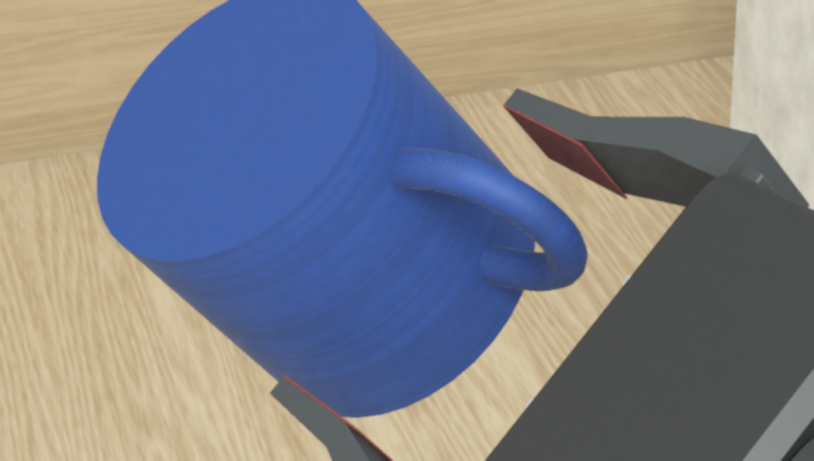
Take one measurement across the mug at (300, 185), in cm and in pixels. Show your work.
Real span: about 11.5 cm
Edges: (165, 47), (474, 362)
Apparent span = sqrt((474 - 165)^2 + (362 - 47)^2) = 441 px
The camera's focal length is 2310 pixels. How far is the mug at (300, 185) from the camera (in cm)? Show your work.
Distance from the camera = focal length * real span / apparent span = 2310 * 11.5 / 441 = 60.2 cm
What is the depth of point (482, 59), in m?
3.507
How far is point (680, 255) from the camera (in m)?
0.487
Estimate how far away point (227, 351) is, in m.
2.775
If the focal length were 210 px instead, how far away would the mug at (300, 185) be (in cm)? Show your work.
Distance from the camera = focal length * real span / apparent span = 210 * 11.5 / 441 = 5.5 cm
